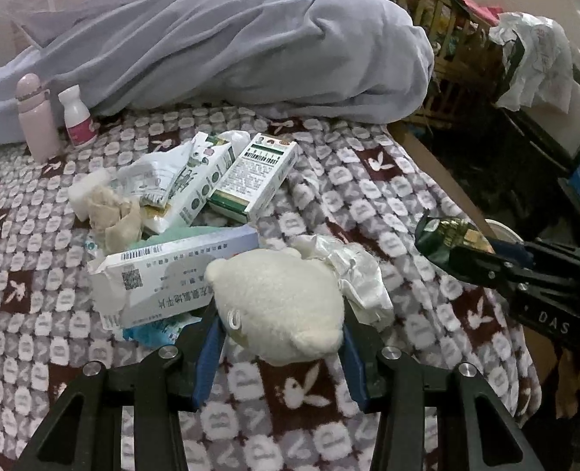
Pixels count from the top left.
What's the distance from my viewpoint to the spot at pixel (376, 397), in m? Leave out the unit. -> 0.063
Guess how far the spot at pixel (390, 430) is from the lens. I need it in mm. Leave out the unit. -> 46
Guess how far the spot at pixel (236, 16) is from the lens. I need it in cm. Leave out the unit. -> 25.2
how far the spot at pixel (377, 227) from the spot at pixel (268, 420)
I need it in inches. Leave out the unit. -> 7.8
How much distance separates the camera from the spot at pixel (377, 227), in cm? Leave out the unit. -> 25.4
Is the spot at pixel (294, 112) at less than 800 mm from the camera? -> yes
